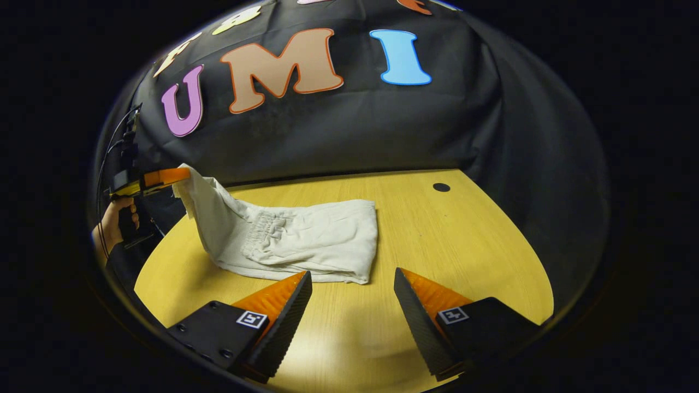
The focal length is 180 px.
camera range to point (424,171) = 23.9 in
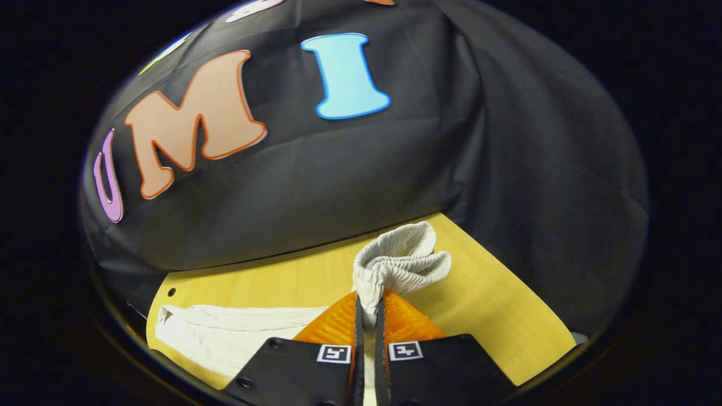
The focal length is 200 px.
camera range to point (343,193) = 15.7 in
